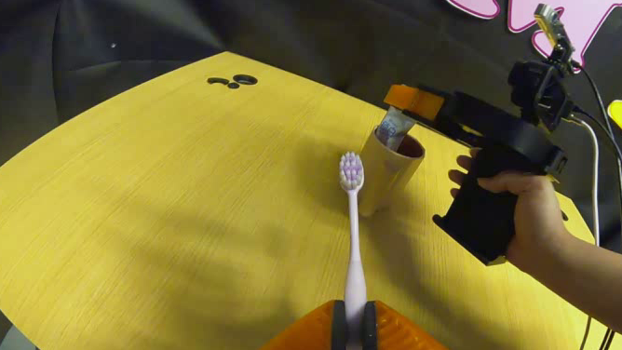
| estimated depth of the point at (224, 312) | 8.5 in |
| the point at (304, 110) range from camera | 21.7 in |
| the point at (316, 137) z-depth | 19.1 in |
